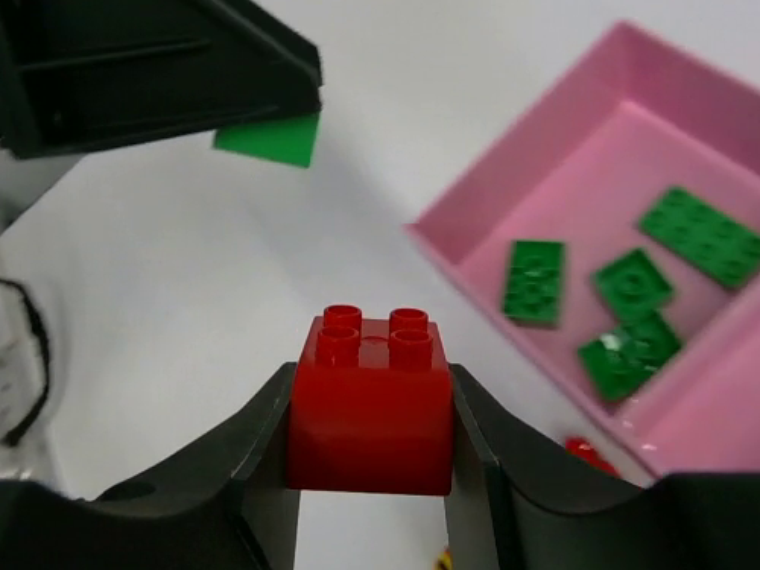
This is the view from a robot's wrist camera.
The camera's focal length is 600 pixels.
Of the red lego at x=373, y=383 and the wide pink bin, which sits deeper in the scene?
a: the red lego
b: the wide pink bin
b: the wide pink bin
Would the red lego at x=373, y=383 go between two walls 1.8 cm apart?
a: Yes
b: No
b: No
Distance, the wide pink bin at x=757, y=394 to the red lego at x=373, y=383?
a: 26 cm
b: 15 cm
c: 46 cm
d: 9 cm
a: 26 cm
